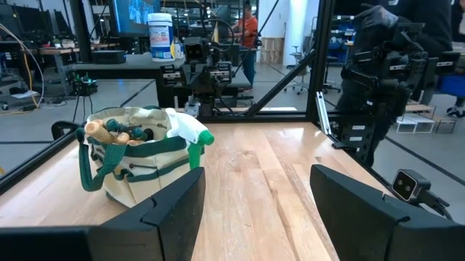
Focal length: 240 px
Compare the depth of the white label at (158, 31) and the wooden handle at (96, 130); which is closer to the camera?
the wooden handle
